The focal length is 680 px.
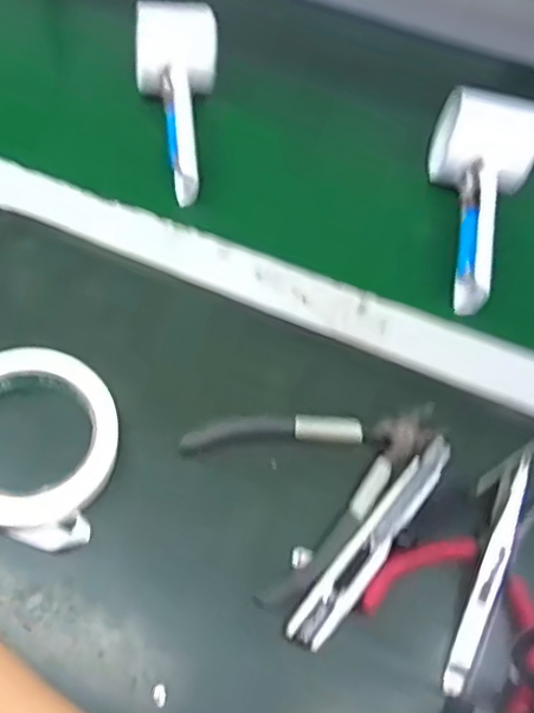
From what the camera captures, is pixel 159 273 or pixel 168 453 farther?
pixel 159 273

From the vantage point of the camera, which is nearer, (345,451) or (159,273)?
(345,451)

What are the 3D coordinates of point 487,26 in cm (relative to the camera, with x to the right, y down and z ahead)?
(25.0, -38.4, 88.0)

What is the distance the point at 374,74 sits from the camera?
94.2 cm

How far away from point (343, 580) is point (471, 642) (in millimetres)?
69

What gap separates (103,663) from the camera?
319 mm

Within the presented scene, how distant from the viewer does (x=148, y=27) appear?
20.13 inches

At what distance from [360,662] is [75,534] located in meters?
0.159

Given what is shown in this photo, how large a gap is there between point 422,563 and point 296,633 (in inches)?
3.03

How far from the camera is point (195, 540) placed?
0.362 metres

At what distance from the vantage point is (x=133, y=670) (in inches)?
12.66

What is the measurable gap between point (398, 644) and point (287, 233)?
75.8 cm

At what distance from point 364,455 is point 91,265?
0.209 meters

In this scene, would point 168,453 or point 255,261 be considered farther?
point 255,261

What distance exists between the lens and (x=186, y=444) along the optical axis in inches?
15.02

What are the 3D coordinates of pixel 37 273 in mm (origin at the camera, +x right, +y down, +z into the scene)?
(-152, -53, 429)

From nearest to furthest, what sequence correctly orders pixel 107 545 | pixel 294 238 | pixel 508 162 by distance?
pixel 107 545 → pixel 508 162 → pixel 294 238

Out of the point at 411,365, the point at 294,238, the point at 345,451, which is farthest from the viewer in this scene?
the point at 294,238

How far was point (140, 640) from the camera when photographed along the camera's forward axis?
1.082ft

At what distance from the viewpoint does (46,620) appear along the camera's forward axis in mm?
325

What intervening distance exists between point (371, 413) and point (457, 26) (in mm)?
663

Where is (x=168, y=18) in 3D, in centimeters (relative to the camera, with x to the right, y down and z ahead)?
(-7.5, -24.5, 50.8)

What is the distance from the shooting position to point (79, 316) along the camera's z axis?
42.5cm
